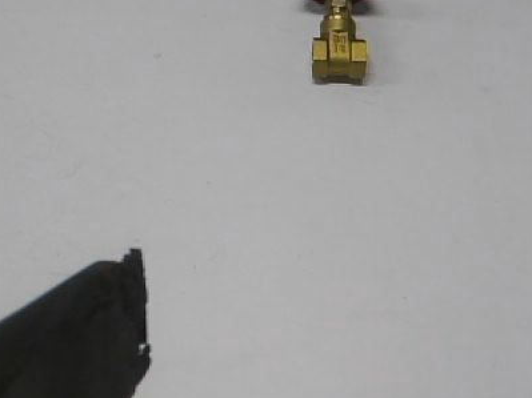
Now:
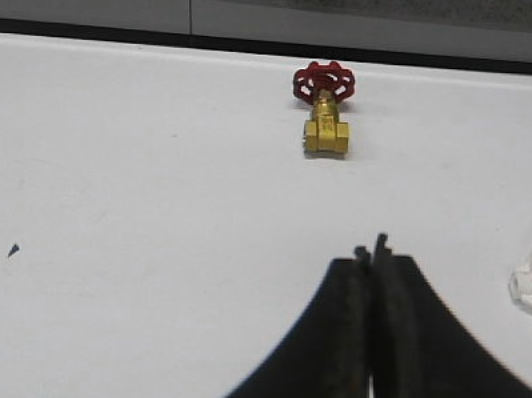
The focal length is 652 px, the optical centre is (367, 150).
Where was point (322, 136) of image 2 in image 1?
[333, 59]
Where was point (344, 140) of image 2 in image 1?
[360, 64]
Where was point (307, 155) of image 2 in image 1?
[316, 79]
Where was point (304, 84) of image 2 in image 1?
out of view
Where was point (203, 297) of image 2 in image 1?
[192, 276]
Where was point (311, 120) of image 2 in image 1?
[320, 38]
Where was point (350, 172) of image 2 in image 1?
[366, 103]
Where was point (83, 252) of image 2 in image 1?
[55, 219]
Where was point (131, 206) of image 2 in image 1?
[108, 156]
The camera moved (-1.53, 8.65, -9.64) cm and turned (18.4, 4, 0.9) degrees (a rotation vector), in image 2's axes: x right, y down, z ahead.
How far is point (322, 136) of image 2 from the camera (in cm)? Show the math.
Same point in image 1: (333, 59)
Lens distortion: small
Corrected for the turn = (333, 59) rotated by (-18.4, -4, -0.9) degrees = (287, 271)
Parallax in y = 271 − 136 = 135 px
Pixels from centre = 271 − 150 = 121 px
Depth = (focal length × move down − pixels from centre × move ahead) / parallax = (652 × 8.65 − 121 × (-9.64)) / 135 = (5639.8 − (-1166.44)) / 135 = 6806.24 / 135 = 50.4 cm
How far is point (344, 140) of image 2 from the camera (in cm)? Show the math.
Same point in image 1: (360, 64)
Lens distortion: small
Corrected for the turn = (360, 64) rotated by (-18.4, -4, -0.9) degrees = (314, 276)
Parallax in y = 276 − 140 = 136 px
Pixels from centre = 276 − 150 = 126 px
Depth = (focal length × move down − pixels from centre × move ahead) / parallax = (652 × 8.65 − 126 × (-9.64)) / 136 = (5639.8 − (-1214.64)) / 136 = 6854.44 / 136 = 50.4 cm
